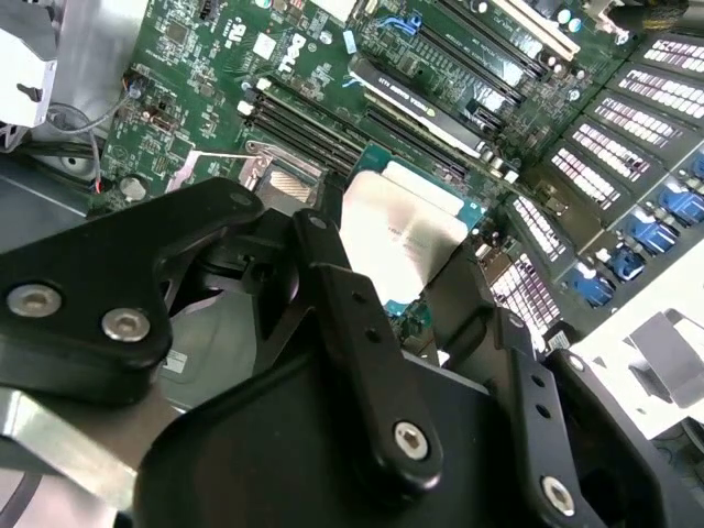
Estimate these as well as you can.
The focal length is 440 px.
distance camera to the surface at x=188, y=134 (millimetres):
318
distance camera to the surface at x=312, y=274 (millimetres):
93
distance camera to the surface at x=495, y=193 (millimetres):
339
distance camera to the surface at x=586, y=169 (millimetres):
272
